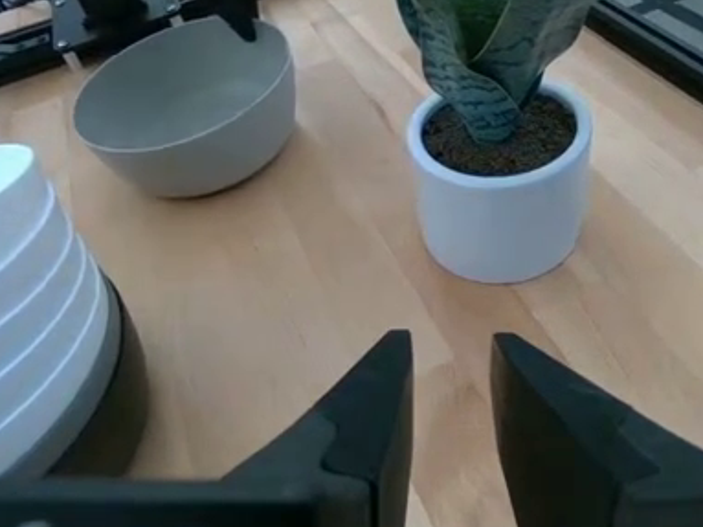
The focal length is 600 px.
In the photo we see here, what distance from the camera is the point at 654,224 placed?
0.331 metres

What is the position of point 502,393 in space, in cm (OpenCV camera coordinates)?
(2.5, 2.1, 9.6)

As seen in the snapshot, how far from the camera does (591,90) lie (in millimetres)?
423

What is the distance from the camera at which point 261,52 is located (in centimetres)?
48.6

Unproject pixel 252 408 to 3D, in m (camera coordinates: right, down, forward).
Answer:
(-0.050, 0.074, 0.309)

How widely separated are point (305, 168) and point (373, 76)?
0.120 m

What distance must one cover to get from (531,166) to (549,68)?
7.85 inches

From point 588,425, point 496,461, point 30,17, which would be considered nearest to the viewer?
point 588,425

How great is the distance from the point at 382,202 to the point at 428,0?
0.170 metres

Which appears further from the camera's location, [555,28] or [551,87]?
[551,87]

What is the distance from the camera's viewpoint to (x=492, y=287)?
32.6 centimetres

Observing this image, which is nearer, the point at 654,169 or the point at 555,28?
the point at 555,28

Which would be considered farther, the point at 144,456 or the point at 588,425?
the point at 144,456

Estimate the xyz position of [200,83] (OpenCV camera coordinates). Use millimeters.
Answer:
(-123, -149, 504)

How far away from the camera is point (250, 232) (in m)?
0.398

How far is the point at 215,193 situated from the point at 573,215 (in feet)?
0.815

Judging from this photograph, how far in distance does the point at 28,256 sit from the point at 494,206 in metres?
0.200

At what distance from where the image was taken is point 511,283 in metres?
0.325

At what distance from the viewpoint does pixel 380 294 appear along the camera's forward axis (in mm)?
341

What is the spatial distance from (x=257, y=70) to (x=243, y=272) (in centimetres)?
20.2

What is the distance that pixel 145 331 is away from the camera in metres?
0.358

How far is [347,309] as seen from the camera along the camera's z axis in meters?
0.339

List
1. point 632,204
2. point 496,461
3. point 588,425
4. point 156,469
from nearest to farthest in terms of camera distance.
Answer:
point 588,425 → point 496,461 → point 156,469 → point 632,204
